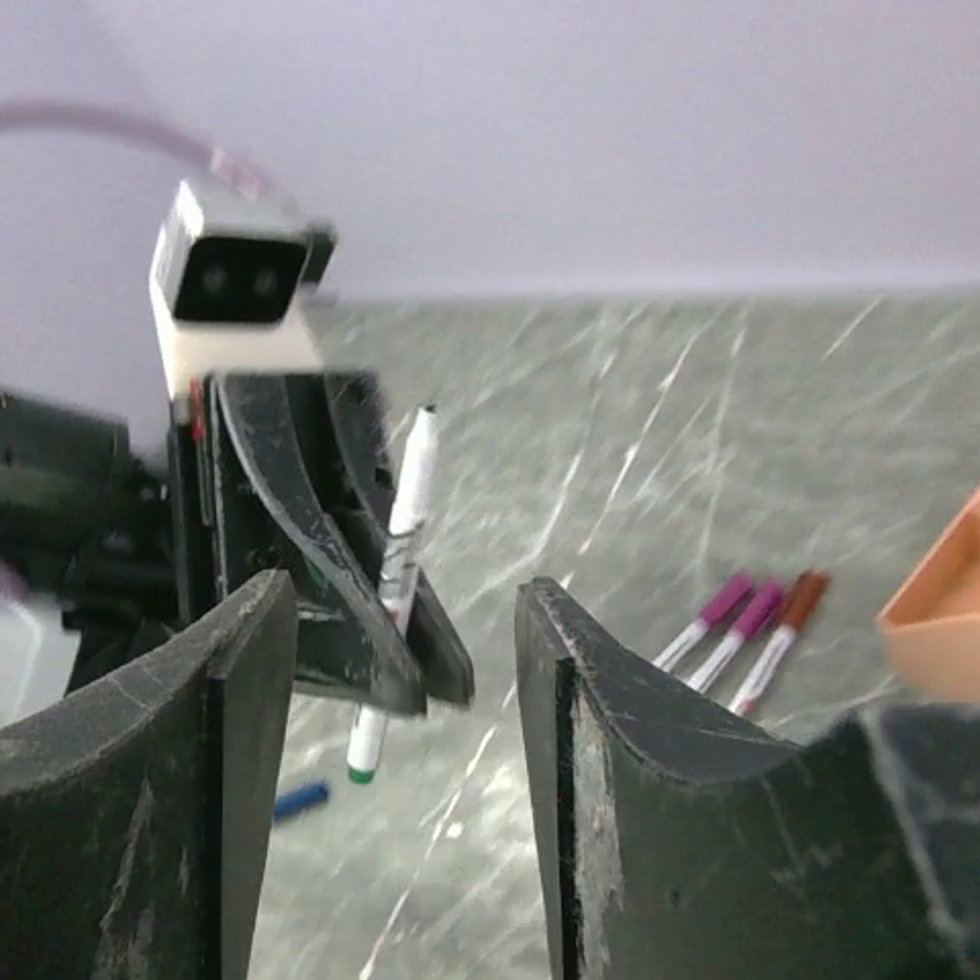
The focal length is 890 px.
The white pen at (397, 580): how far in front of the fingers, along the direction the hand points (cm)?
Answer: 6.1 centimeters
